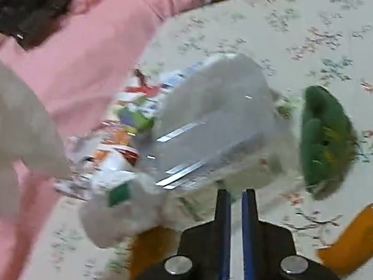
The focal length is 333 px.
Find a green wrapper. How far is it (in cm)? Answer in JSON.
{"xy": [325, 135], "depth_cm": 20.6}
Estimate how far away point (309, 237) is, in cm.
20.2
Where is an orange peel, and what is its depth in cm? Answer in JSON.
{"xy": [360, 237], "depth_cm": 17.4}
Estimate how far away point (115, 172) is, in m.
0.268
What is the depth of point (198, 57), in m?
0.409
